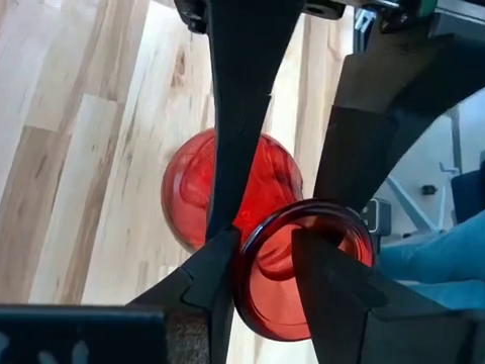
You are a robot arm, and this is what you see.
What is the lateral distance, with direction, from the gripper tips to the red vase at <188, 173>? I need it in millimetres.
From here, 31 millimetres left.

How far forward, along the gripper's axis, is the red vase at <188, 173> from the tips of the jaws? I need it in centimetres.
3.1 centimetres.

